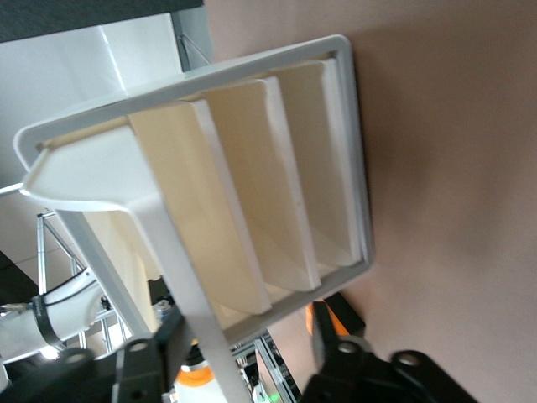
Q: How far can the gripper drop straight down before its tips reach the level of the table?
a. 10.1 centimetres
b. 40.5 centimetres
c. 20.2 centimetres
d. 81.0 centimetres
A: c
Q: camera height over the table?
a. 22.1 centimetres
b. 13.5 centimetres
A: a
